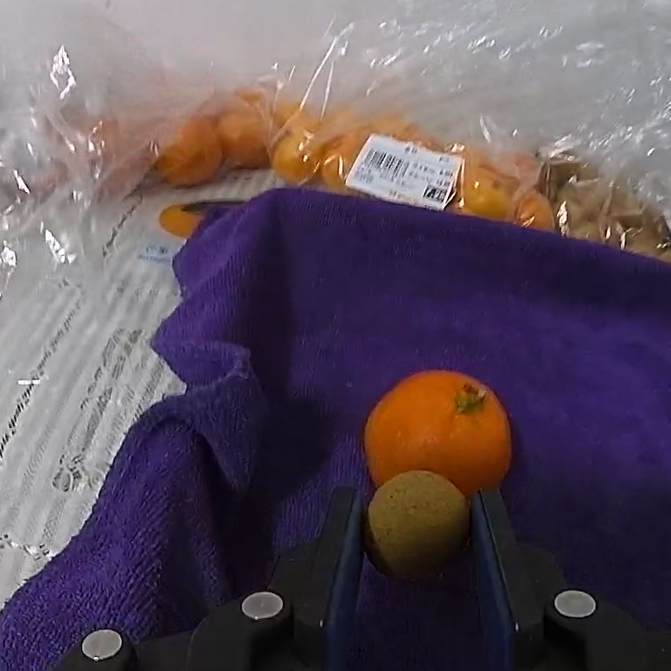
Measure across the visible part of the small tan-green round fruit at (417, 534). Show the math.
Physical size ~ 2.3 cm
Endpoints: (417, 470), (417, 577)
Size in pixels = 577 - 470 = 107 px
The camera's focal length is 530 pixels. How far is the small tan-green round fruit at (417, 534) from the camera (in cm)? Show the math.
Depth = focal length * physical size / size in pixels = 530 * 2.3 / 107 = 11.4 cm
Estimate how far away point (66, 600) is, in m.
0.086
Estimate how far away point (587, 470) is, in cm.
18.3
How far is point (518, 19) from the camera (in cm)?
27.6
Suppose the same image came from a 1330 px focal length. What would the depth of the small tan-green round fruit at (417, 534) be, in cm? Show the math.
Depth = focal length * physical size / size in pixels = 1330 * 2.3 / 107 = 28.6 cm
